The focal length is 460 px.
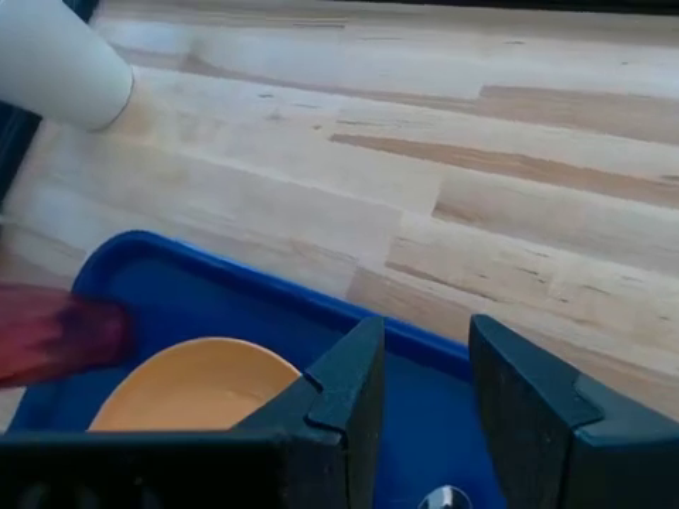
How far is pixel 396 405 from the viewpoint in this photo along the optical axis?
12.56 inches

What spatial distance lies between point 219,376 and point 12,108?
1.563 feet

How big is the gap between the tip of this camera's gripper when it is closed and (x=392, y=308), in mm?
234

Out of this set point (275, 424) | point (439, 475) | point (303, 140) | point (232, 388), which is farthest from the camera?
point (303, 140)

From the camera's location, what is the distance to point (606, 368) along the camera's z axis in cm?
26.8

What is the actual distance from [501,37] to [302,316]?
10.80 inches

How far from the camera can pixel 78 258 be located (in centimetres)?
50.4

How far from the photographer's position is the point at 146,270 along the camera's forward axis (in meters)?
0.455

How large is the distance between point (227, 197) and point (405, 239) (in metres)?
0.182

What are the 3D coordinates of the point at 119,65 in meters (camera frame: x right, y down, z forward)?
(-0.241, -0.208, 0.530)

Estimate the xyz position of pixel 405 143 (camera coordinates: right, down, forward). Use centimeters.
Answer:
(5.4, -9.0, 37.1)

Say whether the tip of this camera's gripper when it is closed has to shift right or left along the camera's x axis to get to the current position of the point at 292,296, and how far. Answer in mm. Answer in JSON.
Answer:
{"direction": "left", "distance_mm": 58}

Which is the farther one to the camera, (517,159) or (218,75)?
(218,75)

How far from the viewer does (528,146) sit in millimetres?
325

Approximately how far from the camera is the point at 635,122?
0.971 feet

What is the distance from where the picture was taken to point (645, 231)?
0.909 ft

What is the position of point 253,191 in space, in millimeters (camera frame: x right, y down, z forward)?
(-76, -57, 425)

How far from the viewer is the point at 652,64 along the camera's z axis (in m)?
0.300

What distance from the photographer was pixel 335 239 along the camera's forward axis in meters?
0.376

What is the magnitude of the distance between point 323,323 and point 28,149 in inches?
18.54

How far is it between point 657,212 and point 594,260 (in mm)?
50

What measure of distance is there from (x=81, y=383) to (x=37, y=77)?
0.951 feet

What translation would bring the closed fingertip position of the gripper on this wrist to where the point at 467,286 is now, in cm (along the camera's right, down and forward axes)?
(7.0, 0.4, 21.2)

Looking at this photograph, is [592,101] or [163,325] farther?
[163,325]

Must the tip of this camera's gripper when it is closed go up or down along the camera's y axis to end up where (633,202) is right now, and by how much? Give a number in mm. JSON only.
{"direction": "up", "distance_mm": 53}

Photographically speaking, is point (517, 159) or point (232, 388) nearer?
point (517, 159)

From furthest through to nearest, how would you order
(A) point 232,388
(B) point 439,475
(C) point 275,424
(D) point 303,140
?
(D) point 303,140, (A) point 232,388, (B) point 439,475, (C) point 275,424
